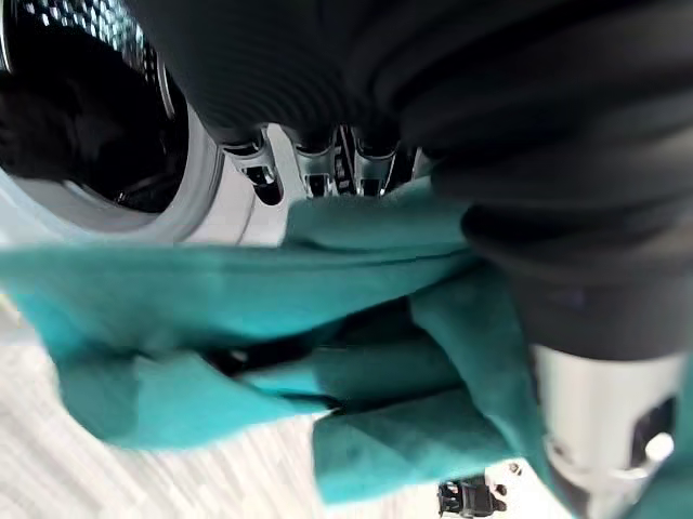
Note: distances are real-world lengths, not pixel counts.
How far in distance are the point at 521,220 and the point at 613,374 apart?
3.2 cm

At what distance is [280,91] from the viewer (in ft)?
0.262

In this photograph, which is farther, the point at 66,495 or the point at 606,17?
the point at 66,495

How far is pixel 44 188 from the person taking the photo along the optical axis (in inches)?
15.20

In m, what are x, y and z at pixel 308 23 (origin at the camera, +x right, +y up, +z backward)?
(-0.008, 0.044, -0.059)

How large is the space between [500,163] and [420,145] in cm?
2.1

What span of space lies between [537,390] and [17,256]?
0.147 m

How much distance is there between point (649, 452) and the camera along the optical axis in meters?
0.070

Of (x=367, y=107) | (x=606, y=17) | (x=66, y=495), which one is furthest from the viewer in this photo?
(x=66, y=495)

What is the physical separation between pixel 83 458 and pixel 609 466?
2.740 ft

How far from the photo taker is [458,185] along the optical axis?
0.064 meters

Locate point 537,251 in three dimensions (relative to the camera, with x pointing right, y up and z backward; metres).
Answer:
(0.031, 0.004, -0.058)

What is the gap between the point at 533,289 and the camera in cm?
6.3

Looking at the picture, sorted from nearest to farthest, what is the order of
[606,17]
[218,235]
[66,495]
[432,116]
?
[606,17], [432,116], [218,235], [66,495]

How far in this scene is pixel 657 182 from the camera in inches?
1.83

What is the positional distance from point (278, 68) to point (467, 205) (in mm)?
50

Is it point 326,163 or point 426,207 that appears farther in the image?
point 326,163

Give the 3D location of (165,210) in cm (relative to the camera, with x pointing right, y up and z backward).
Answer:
(-20.0, 7.2, -36.3)

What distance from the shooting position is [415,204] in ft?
0.303

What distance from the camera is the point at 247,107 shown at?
0.086 m

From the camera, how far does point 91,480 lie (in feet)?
2.081

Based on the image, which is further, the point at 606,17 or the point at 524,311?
the point at 524,311

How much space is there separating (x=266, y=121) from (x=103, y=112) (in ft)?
1.277
